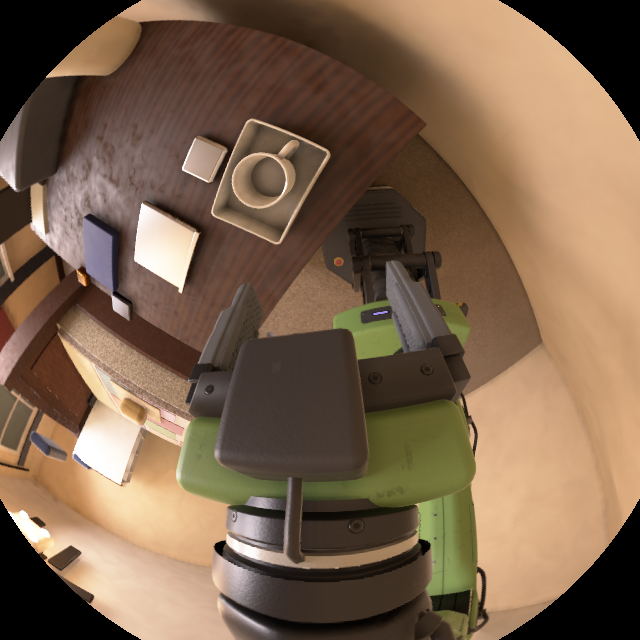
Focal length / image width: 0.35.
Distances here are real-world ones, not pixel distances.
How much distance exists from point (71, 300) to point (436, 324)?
2.488 metres

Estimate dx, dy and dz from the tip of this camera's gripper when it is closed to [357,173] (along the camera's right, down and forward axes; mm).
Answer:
(64, -229, 163)

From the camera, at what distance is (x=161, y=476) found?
2568 millimetres

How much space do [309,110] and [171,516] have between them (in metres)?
5.035

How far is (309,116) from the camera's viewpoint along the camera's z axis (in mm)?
254

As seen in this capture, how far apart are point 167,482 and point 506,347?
554.2 cm

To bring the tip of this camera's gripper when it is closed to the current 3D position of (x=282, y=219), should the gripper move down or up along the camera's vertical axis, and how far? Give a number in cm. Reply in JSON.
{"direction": "up", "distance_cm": 16.5}

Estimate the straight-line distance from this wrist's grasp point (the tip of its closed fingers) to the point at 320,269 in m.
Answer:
1.266

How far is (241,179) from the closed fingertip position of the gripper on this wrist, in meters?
0.272

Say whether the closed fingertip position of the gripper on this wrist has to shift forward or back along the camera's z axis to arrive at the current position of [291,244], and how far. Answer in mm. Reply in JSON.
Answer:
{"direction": "forward", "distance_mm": 262}

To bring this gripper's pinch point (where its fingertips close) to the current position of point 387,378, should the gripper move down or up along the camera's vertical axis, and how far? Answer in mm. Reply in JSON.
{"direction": "down", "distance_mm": 42}

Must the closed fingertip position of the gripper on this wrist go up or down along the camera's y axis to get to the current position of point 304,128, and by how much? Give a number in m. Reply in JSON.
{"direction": "up", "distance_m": 0.295}

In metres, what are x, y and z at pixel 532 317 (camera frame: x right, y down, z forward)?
(2.110, -0.025, 1.470)

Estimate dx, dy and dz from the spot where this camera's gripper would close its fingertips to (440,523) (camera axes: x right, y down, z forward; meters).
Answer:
(0.149, 0.275, 0.003)

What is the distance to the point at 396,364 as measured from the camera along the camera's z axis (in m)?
0.070

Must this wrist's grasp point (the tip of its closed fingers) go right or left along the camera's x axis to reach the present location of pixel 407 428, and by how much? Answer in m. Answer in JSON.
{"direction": "right", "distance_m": 0.024}

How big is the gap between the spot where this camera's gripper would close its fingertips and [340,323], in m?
0.284

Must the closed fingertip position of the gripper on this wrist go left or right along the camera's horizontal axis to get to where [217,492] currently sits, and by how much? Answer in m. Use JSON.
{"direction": "left", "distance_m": 0.030}

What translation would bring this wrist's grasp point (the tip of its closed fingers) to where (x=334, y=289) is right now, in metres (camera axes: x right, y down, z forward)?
(0.098, -0.183, 1.324)

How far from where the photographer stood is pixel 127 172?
0.937ft
